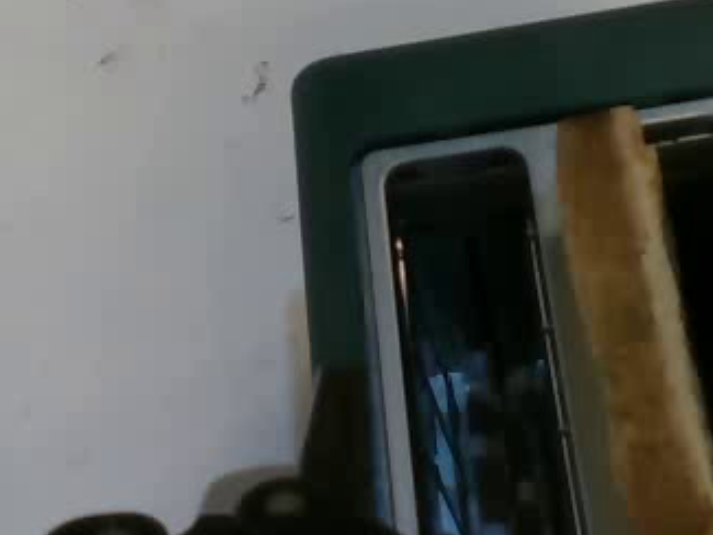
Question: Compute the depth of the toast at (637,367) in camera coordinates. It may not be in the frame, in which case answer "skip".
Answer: 23.7 cm

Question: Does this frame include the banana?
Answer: no

